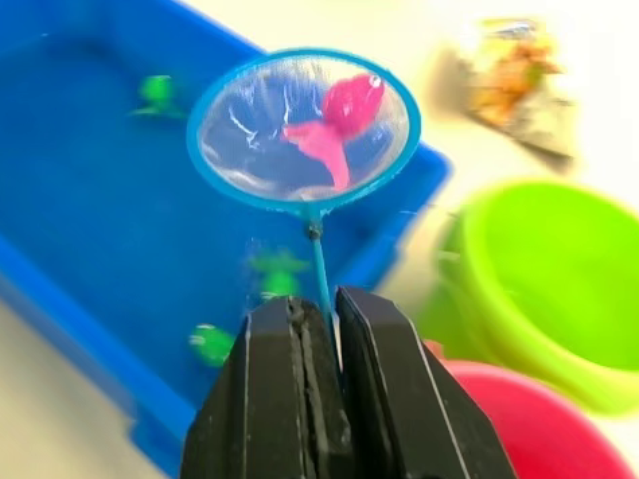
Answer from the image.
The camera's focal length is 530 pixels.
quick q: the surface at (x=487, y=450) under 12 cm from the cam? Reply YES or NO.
YES
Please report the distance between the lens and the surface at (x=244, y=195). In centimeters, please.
Approximately 16.8 cm
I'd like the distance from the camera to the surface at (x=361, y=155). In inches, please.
Approximately 6.9 in
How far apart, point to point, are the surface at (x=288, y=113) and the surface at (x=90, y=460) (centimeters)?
Approximately 17.1 cm
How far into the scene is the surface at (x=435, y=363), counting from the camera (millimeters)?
Approximately 69 mm
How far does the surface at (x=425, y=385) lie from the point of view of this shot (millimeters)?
Approximately 65 mm
